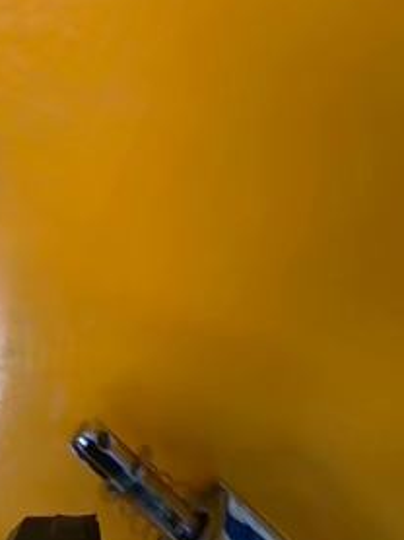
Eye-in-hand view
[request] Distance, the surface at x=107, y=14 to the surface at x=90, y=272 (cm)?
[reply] They're about 3.7 cm apart.
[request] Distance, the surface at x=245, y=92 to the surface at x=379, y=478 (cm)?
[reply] They're about 6.7 cm apart.
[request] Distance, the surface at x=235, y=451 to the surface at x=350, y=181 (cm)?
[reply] They're about 4.8 cm apart.
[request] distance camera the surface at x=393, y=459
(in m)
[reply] The depth is 0.124 m.
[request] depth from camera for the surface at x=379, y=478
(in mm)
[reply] About 126 mm from the camera.
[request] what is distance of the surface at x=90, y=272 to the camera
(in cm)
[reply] Roughly 11.2 cm from the viewpoint.
